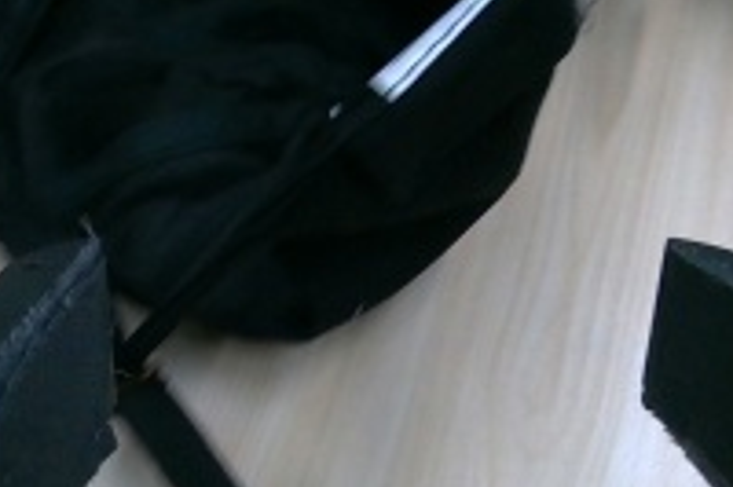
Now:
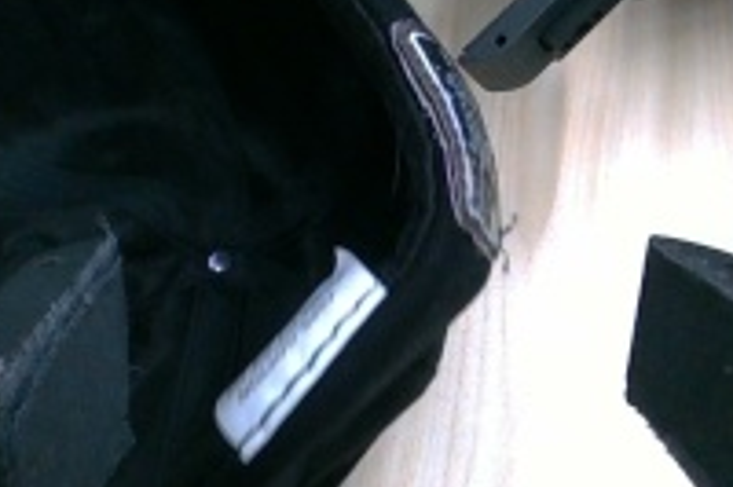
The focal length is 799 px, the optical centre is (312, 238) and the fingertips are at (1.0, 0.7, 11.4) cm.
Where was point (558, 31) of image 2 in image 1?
out of view
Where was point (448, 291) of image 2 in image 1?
[544, 16]
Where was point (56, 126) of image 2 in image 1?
[213, 4]
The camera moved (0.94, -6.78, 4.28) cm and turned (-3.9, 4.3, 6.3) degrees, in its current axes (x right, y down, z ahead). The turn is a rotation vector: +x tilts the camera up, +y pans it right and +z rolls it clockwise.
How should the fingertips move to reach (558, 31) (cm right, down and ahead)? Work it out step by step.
Same point in image 1: out of view, so can't triangulate
Depth by eye ≈ 19.8 cm
Right of the camera = (x - centre x) * depth / focal length = (558 - 312) * 19.8 / 799 = 6.1 cm
Down from the camera = (y - centre y) * depth / focal length = (31 - 238) * 19.8 / 799 = -5.1 cm
From the fingertips = (right, down, depth) - fingertips = (6.1, -5.1, 19.8) - (1.0, 0.7, 11.4) = (5.1, -5.8, 8.4) cm
Would closing now pinch that exact spot? no
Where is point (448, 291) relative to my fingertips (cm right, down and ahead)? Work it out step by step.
Same point in image 1: (544, 16)
Lens distortion: small
Corrected for the turn = (544, 16) rotated by (3.9, -4.3, -6.3) degrees = (456, -60)
Disparity in y = -60 - 291 = -351 px
Pixels from centre = -60 - 238 = -298 px
Depth = (focal length * move down - pixels from centre * move ahead) / disparity = (799 * (-6.78) - (-298) * 4.28) / (-351) = (-5417.22 - (-1275.44)) / (-351) = -4141.78 / (-351) = 11.8 cm
Right of the camera = (x - centre x) * depth / focal length = (448 - 312) * 11.8 / 799 = 2.0 cm
Down from the camera = (y - centre y) * depth / focal length = (291 - 238) * 11.8 / 799 = 0.8 cm
From the fingertips = (right, down, depth) - fingertips = (2.0, 0.8, 11.8) - (1.0, 0.7, 11.4) = (1.0, 0.1, 0.4) cm
Would closing now pinch that exact spot? yes
